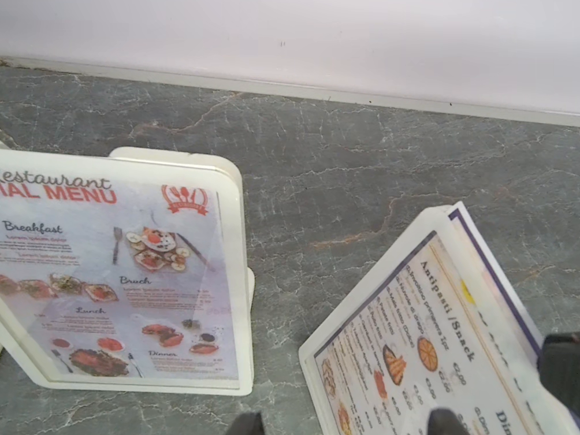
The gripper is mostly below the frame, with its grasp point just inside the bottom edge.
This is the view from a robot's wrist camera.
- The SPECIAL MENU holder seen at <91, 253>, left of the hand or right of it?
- Left.
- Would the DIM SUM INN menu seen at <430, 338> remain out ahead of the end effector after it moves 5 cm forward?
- Yes.
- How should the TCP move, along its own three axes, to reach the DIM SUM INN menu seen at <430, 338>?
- Right 4.7 cm, down 5.1 cm, forward 8.4 cm.
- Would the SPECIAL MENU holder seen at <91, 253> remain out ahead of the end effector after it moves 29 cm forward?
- No.
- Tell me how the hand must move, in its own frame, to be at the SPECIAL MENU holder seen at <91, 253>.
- Left 13.3 cm, down 2.5 cm, forward 11.6 cm.
